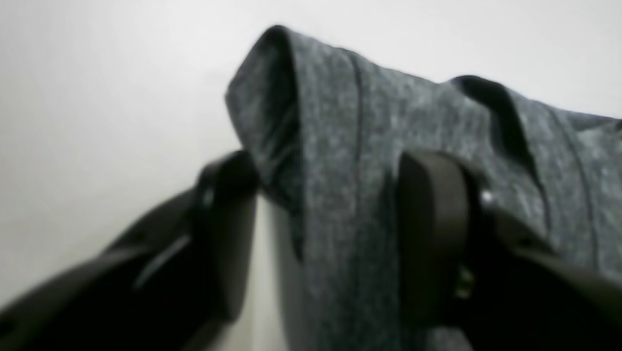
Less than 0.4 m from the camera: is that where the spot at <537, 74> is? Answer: Yep
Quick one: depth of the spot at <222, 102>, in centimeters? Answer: 11.4 cm
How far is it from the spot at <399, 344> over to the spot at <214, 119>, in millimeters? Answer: 78 mm
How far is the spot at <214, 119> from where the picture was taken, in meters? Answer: 0.114 m
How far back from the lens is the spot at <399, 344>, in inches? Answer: 4.1 in
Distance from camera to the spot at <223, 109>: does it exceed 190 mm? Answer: Nope
